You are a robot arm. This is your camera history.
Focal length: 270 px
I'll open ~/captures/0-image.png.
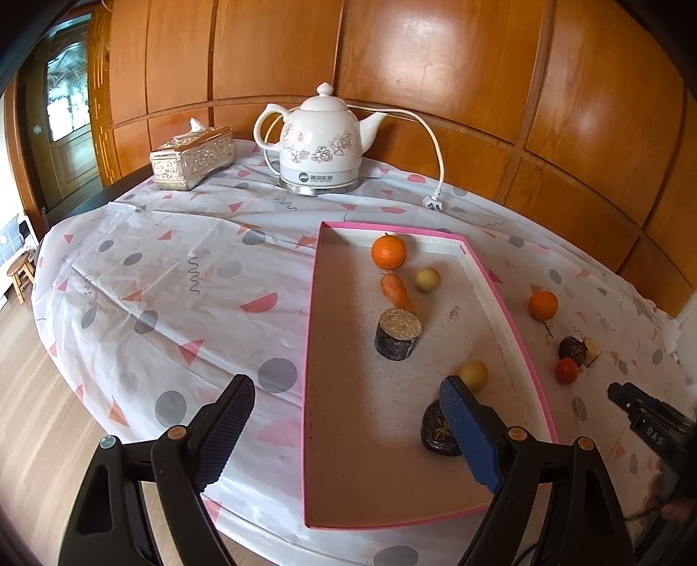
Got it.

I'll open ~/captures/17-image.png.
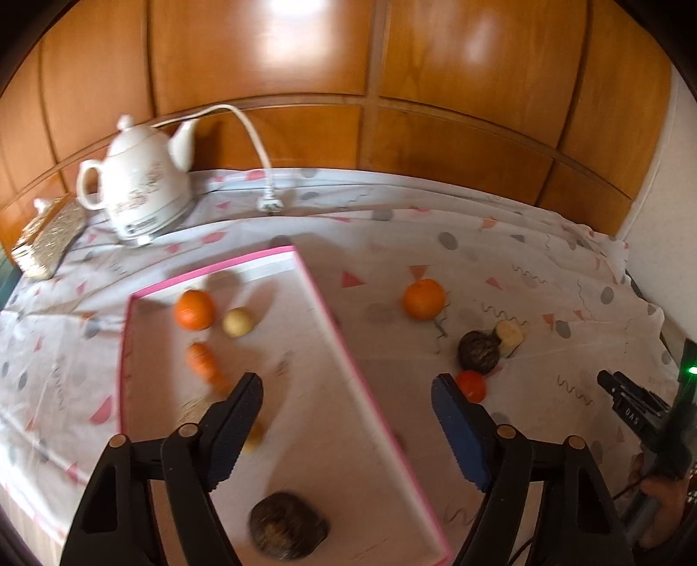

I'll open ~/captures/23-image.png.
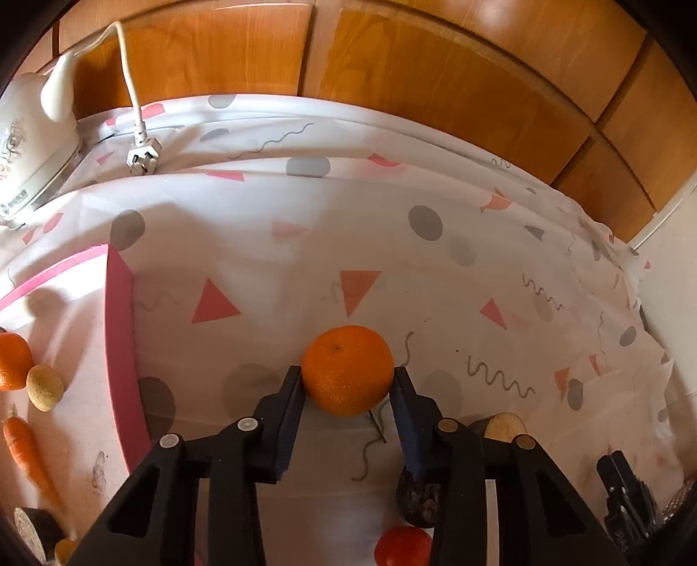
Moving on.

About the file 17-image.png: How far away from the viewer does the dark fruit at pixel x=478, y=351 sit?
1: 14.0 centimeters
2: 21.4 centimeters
2
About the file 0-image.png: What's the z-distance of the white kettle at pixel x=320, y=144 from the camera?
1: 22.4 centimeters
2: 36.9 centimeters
2
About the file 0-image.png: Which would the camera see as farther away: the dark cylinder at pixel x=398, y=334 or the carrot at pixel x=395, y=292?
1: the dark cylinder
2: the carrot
2
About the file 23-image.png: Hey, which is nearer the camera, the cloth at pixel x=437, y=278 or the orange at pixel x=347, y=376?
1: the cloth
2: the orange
2
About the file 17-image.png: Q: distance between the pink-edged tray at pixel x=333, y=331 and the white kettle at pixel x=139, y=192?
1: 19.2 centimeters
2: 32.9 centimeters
2
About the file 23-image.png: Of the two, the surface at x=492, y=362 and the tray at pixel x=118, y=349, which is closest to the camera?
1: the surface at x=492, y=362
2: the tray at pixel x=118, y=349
2
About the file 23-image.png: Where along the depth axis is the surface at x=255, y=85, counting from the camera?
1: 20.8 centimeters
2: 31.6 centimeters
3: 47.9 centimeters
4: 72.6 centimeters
1
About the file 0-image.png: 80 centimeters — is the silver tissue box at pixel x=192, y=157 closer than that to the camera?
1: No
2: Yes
2
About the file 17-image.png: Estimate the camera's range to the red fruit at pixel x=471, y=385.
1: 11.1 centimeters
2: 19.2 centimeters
2
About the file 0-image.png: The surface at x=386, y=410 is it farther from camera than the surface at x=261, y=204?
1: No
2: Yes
1
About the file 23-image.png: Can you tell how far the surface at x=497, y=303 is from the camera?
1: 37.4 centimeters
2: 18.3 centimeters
2
